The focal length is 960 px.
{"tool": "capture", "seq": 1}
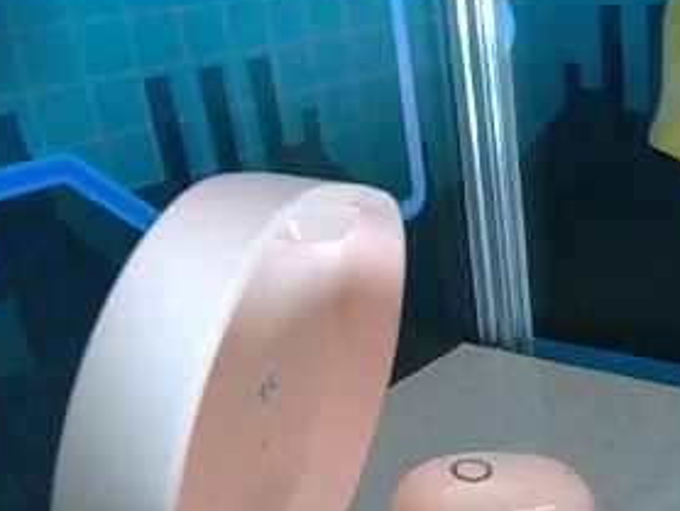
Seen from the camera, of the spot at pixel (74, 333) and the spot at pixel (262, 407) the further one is the spot at pixel (74, 333).
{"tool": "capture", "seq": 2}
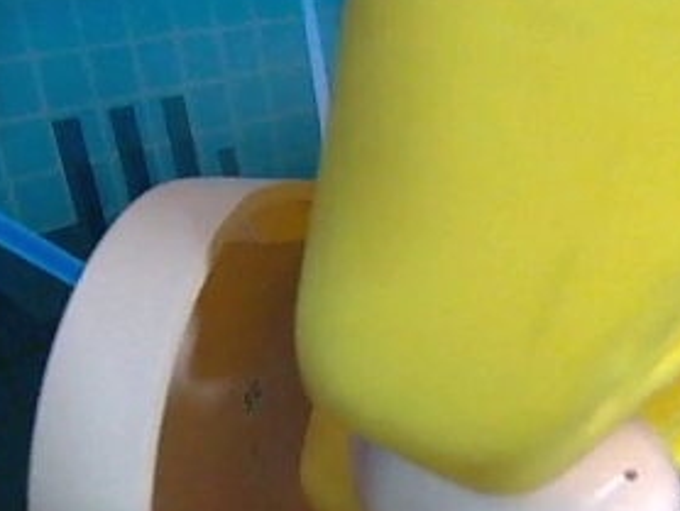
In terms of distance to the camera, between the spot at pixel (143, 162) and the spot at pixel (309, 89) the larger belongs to the spot at pixel (309, 89).
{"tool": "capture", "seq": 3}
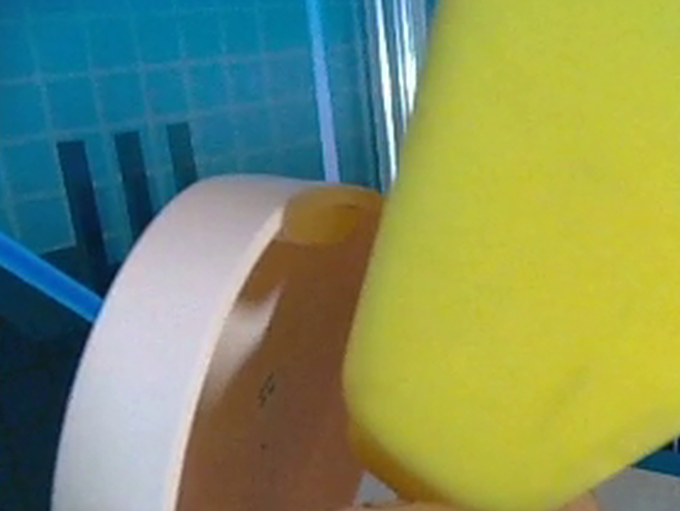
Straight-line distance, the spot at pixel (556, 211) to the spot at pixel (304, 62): 76.1 centimeters.
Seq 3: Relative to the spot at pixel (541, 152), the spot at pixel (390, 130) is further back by 80.0 centimeters.
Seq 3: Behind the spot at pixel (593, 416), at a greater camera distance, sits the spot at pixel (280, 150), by 73.2 centimeters.
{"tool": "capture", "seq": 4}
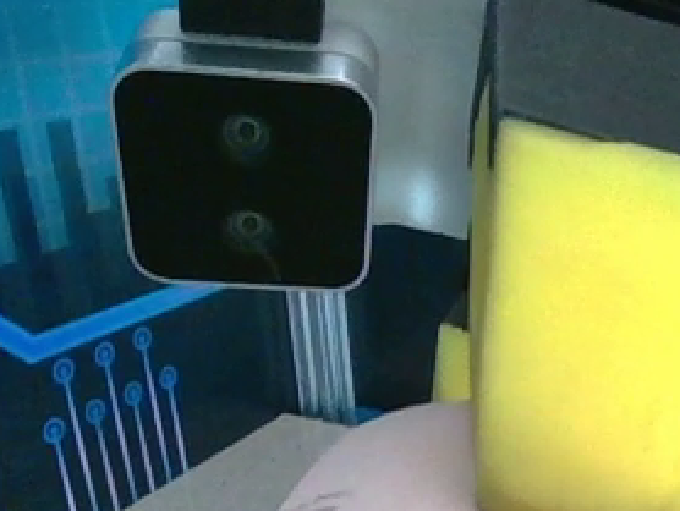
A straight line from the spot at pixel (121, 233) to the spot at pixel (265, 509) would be 23.3 centimeters long.
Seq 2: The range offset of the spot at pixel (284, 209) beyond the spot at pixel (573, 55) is 2.5 centimeters.
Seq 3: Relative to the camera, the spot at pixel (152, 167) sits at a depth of 69.8 centimeters.
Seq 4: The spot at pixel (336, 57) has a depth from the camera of 15.6 centimeters.
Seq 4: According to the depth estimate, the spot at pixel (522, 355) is 7.7 centimeters from the camera.
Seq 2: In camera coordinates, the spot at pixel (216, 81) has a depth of 73.7 centimeters.
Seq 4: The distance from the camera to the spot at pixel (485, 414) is 7.7 centimeters.
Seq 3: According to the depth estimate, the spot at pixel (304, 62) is 79.3 centimeters from the camera.
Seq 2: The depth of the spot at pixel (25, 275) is 63.4 centimeters.
